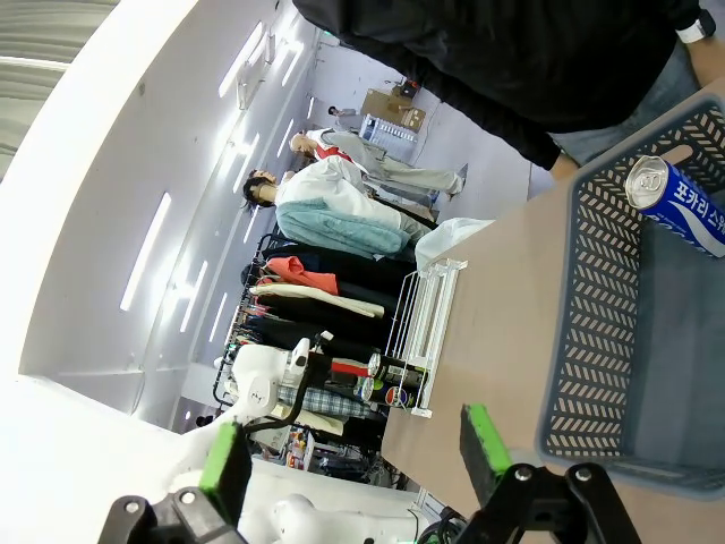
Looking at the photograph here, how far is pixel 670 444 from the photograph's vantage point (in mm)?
288

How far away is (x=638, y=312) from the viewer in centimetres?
38.3

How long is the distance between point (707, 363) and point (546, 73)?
465 millimetres

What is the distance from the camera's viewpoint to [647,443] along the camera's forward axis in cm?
31.7

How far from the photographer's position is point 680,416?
28.3 cm

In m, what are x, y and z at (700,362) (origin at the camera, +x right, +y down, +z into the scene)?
(0.309, 0.069, 0.274)

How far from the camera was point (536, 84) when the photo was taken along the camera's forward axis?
54.2 cm

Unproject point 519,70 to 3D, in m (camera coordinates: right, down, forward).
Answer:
(0.245, -0.321, 0.531)

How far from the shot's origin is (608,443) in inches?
13.61

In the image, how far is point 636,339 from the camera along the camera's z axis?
0.376 m

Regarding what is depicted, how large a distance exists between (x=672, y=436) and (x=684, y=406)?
33mm

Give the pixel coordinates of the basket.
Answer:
(606, 340)

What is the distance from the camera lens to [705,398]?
0.854 feet

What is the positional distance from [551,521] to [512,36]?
0.612 m
